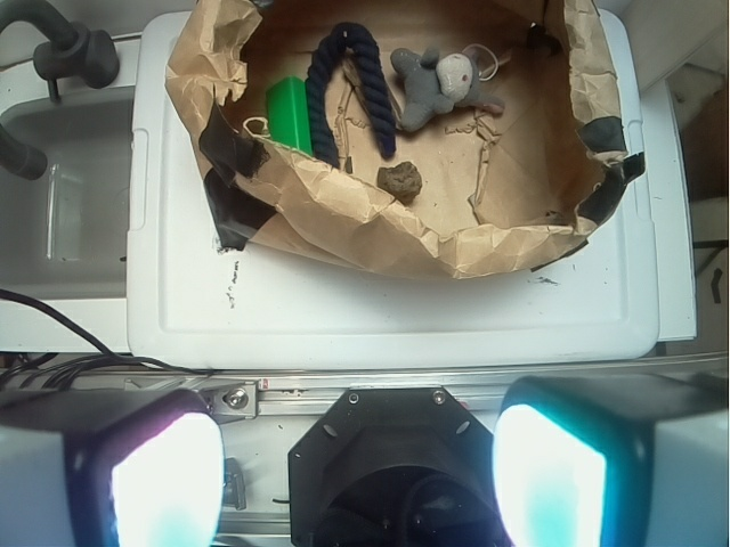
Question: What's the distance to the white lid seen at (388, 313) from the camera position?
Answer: 28.3cm

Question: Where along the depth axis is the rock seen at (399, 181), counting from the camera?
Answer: 26.2cm

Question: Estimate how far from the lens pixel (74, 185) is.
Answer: 32.1cm

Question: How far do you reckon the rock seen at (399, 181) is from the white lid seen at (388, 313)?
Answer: 9.7cm

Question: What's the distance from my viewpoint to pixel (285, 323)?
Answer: 28.5cm

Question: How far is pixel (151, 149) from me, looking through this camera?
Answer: 29.6cm

